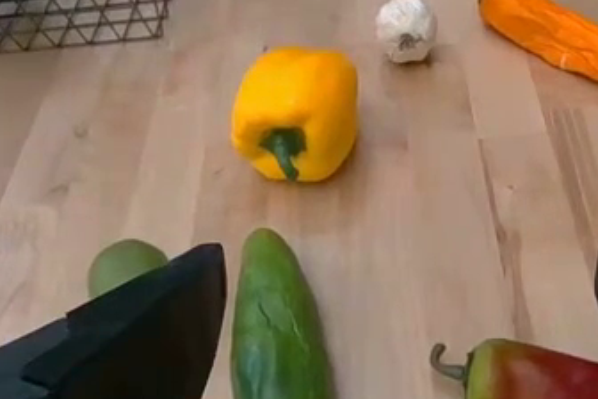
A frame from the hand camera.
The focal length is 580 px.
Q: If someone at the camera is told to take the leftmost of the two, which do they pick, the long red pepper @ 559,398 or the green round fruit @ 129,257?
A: the green round fruit
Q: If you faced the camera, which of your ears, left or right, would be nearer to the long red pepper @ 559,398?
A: left
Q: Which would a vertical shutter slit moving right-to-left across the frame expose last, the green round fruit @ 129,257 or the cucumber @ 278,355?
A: the green round fruit
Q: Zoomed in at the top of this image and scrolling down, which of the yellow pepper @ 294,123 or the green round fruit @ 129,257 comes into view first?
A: the yellow pepper
